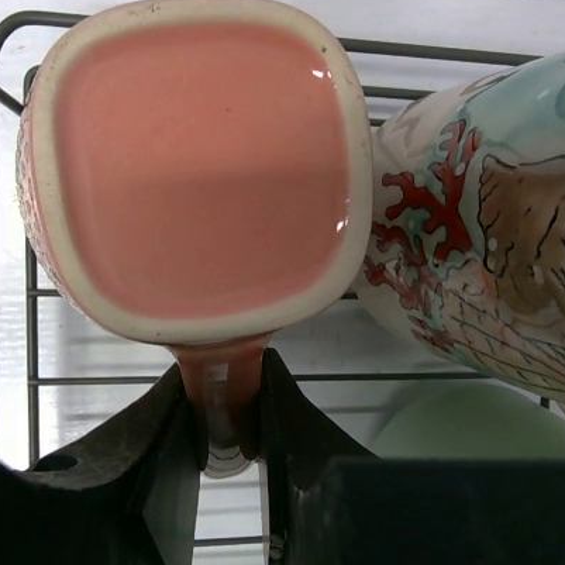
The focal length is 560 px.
**what is distance of the pink mug at column 193, row 144 to the camera
Use m. Answer in a sentence.**
The camera is separated from the pink mug at column 193, row 144 by 0.086 m.

**Is the pink mug at column 193, row 144 more than 0.03 m wide, edge to edge?**
yes

